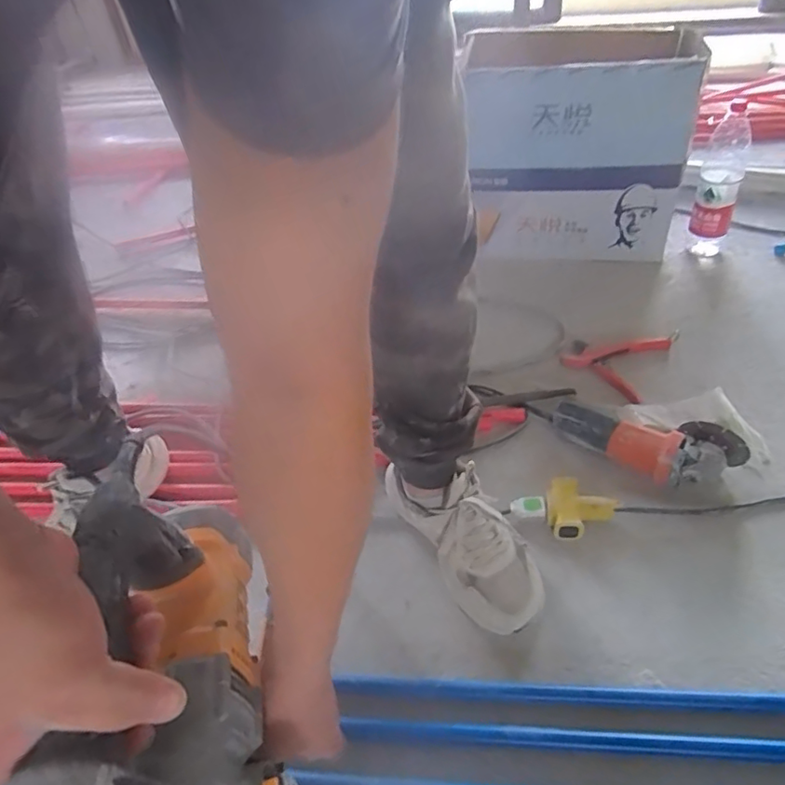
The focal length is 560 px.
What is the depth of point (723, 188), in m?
1.195
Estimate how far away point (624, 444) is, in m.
0.811
